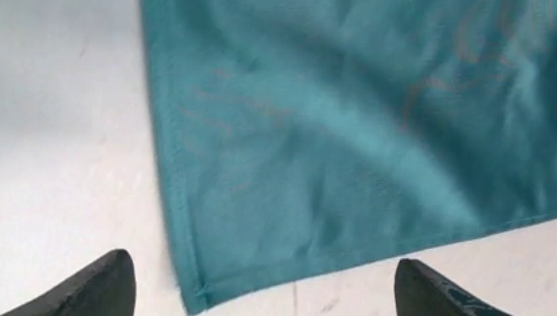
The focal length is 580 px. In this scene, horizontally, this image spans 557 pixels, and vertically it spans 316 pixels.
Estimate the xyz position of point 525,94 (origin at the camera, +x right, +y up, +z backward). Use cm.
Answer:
(11.0, 2.8, -26.2)

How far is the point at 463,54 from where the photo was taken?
0.239 metres

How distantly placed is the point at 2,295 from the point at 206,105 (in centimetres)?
9.5

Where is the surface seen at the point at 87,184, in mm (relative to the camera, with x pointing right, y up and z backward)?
(-63, -9, -190)

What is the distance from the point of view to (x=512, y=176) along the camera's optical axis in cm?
27.8

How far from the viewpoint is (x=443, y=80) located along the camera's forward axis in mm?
239

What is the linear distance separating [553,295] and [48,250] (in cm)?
28.2

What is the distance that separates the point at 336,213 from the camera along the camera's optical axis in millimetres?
240

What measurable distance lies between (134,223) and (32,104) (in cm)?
5.4

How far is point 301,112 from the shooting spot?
21.5cm

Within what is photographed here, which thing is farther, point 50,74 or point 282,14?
point 282,14

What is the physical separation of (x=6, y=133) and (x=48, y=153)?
14 mm

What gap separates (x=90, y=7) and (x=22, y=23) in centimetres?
2.0

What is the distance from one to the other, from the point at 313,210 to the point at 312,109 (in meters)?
0.043

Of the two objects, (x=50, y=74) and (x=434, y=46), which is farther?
(x=434, y=46)

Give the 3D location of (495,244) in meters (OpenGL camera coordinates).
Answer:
(0.111, -0.044, -0.294)

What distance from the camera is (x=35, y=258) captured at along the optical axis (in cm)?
19.1

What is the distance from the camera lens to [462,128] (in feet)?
0.829

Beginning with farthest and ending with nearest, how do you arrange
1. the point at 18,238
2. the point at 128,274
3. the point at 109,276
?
the point at 18,238 → the point at 128,274 → the point at 109,276

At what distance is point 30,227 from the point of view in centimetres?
18.6

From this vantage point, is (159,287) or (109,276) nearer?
(109,276)

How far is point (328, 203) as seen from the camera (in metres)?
0.237

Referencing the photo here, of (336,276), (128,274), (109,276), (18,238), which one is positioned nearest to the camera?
(109,276)
